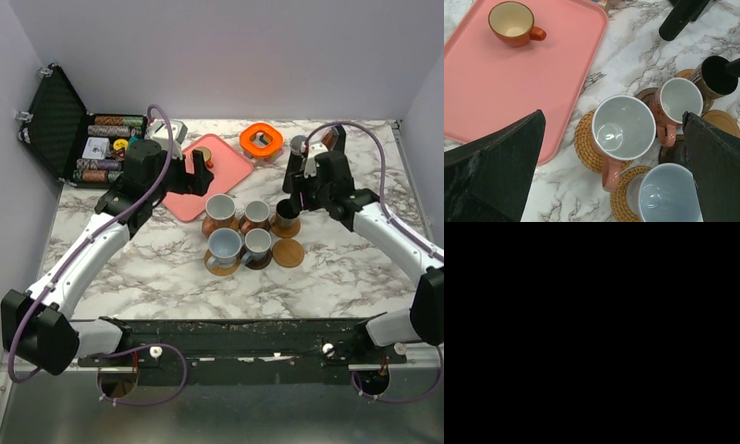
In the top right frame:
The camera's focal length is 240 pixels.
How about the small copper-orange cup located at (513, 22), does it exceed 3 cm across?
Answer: yes
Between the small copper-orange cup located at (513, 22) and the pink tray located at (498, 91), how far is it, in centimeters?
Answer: 10.9
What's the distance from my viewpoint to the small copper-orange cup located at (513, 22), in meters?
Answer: 0.368
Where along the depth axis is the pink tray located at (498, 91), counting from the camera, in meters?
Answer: 0.379
